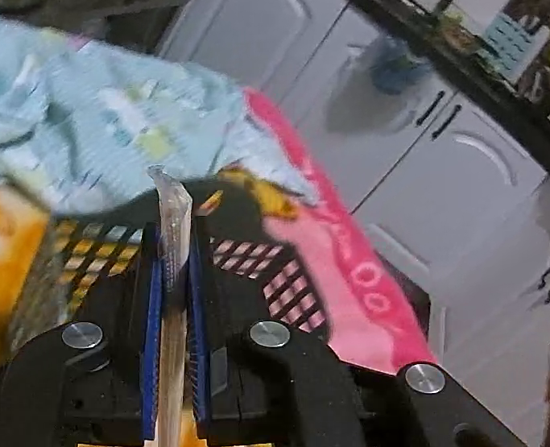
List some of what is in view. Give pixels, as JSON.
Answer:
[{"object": "black mesh holder", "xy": [85, 270]}]

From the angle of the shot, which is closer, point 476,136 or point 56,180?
point 56,180

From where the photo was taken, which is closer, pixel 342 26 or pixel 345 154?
pixel 342 26

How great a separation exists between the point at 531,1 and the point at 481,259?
1.014m

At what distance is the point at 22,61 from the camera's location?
1.273ft

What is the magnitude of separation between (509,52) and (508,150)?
0.581m

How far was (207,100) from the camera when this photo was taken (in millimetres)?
645

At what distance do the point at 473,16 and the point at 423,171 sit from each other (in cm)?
71.9

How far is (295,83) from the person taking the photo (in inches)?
58.02

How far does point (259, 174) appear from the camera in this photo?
2.012 ft

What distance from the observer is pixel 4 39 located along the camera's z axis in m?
0.379

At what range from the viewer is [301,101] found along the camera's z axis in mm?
1495

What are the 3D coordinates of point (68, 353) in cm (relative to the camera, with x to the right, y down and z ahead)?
(-3.0, 2.1, 7.0)

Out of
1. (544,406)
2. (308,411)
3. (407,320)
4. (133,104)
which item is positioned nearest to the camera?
(308,411)

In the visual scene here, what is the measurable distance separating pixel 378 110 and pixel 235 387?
1451mm

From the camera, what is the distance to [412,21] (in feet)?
4.658

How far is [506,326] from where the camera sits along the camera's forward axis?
117.6 cm

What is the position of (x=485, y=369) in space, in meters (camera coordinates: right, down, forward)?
(0.539, 0.382, 1.144)
